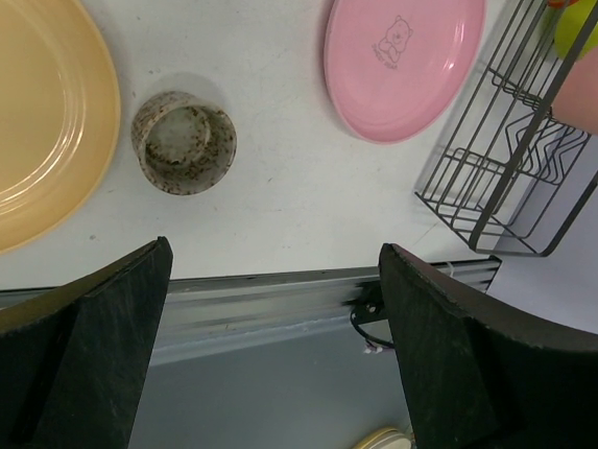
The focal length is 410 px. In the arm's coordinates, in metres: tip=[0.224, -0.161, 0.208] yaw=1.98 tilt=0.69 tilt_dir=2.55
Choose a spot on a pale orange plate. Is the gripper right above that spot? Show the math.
Pale orange plate: pixel (40, 99)
Going straight down, the gripper lands at: (127, 107)
Offset right in the picture ~ -0.053 m
Offset up in the picture ~ 0.016 m
Picture right, in the arm's axes = (cos(yaw), sin(yaw)) = (cos(1.98), sin(1.98)) = (-0.398, 0.917)
Picture up, in the arm's axes = (-sin(yaw), cos(yaw)) = (-0.917, -0.398)
Move = offset right * picture right + offset up * picture up = -0.053 * (-0.398, 0.917) + 0.016 * (-0.917, -0.398) = (0.006, -0.055) m
New position = tip + move = (0.224, -0.161) + (0.006, -0.055) = (0.230, -0.216) m
Length of the move = sqrt(0.006**2 + (-0.055)**2) = 0.055 m
Lined up (within 0.02 m)? 0.055 >= 0.02, so no
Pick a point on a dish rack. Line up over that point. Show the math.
Dish rack: pixel (504, 183)
Going straight down, the gripper lands at: (127, 107)
Offset right in the picture ~ 0.338 m
Offset up in the picture ~ -0.108 m
Picture right, in the arm's axes = (cos(yaw), sin(yaw)) = (cos(1.98), sin(1.98)) = (-0.398, 0.917)
Picture up, in the arm's axes = (-sin(yaw), cos(yaw)) = (-0.917, -0.398)
Move = offset right * picture right + offset up * picture up = 0.338 * (-0.398, 0.917) + (-0.108) * (-0.917, -0.398) = (-0.035, 0.353) m
New position = tip + move = (0.224, -0.161) + (-0.035, 0.353) = (0.189, 0.192) m
Length of the move = sqrt((-0.035)**2 + 0.353**2) = 0.355 m
Lined up before the move (within 0.02 m)? 0.355 >= 0.02, so no
